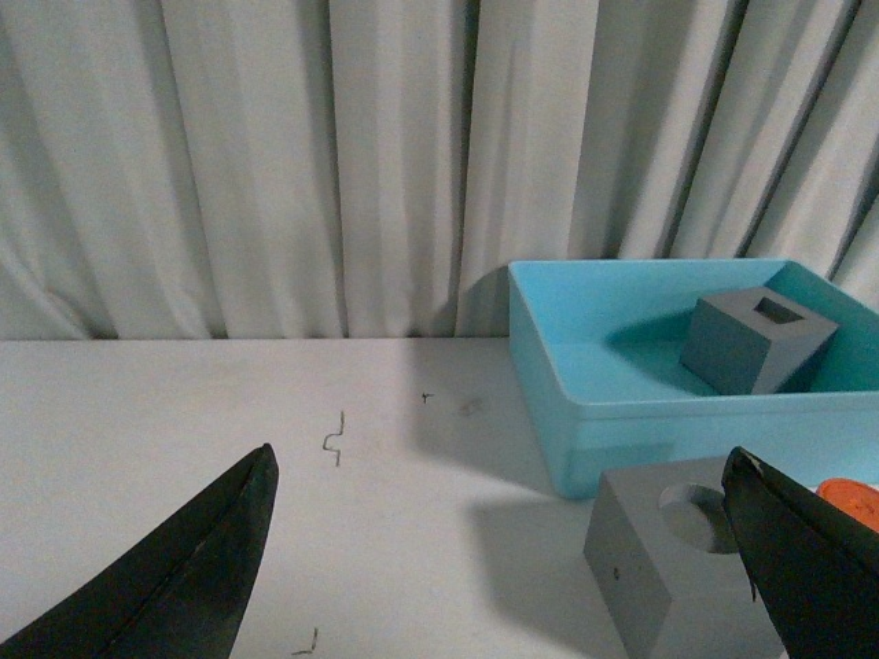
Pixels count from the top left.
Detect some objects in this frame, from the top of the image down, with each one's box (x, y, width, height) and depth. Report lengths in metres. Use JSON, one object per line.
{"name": "white curtain", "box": [0, 0, 879, 339], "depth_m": 0.508}
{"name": "gray block with hole", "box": [680, 287, 158, 108], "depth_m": 0.495}

